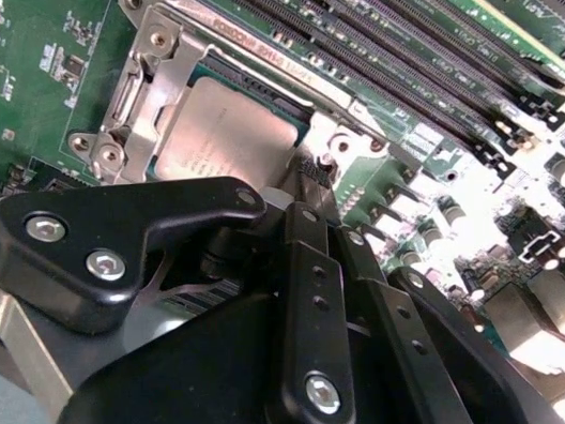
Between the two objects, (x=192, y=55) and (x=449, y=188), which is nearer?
(x=192, y=55)

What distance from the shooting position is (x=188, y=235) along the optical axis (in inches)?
4.00

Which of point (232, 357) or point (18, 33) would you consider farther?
point (18, 33)

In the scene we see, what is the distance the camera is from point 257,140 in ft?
0.477

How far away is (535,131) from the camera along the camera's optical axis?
5.44 inches

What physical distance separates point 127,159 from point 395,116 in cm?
9.6

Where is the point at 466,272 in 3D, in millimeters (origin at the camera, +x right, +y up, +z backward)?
(79, -26, -184)

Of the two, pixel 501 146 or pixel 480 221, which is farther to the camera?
pixel 480 221

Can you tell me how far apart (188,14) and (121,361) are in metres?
0.107

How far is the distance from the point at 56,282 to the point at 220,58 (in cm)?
9.4

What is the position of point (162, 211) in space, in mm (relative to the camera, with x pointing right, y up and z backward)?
(-27, 0, -94)

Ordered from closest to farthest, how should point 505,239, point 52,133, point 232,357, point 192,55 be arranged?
point 232,357, point 192,55, point 52,133, point 505,239

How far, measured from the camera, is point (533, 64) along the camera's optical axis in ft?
0.419

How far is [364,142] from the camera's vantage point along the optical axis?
0.500 feet

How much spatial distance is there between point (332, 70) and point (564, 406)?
0.526 ft

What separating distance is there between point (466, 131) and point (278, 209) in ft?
0.241

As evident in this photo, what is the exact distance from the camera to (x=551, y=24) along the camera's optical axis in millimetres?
133

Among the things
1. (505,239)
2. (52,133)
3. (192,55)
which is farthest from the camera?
(505,239)

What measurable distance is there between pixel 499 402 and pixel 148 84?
0.132 m

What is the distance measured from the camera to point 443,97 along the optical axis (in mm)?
143

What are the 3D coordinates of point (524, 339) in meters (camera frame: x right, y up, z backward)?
(0.096, -0.051, -0.169)

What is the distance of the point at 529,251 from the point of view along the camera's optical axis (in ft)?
0.534

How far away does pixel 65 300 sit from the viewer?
6.7 centimetres
